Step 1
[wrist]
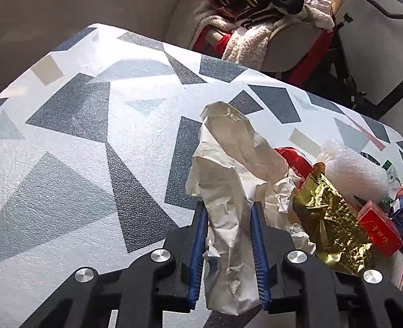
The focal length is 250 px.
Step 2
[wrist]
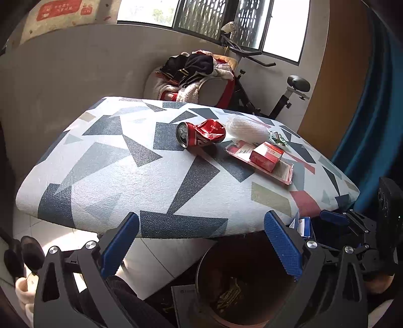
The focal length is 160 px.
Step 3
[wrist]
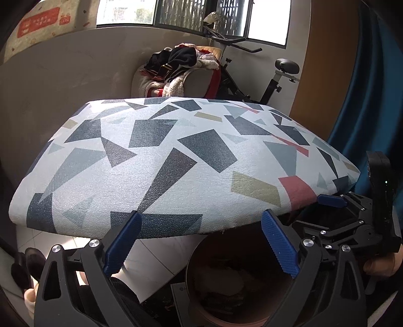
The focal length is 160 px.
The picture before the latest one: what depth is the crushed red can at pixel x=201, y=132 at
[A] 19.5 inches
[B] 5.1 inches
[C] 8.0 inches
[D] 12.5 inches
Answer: [D] 12.5 inches
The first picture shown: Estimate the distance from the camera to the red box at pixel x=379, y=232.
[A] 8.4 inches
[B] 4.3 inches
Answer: [A] 8.4 inches
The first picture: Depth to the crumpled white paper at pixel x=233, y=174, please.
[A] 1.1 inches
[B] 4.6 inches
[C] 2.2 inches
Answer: [B] 4.6 inches
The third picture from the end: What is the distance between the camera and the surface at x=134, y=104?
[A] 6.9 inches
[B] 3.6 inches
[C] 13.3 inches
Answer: [C] 13.3 inches
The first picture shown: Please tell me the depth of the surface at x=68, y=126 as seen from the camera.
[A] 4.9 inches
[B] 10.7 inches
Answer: [B] 10.7 inches
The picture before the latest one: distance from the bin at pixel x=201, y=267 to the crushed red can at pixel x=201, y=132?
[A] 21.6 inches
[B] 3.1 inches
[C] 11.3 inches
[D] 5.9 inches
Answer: [C] 11.3 inches
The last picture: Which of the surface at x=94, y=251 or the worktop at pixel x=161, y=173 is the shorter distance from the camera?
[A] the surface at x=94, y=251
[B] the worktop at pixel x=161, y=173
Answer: [A] the surface at x=94, y=251
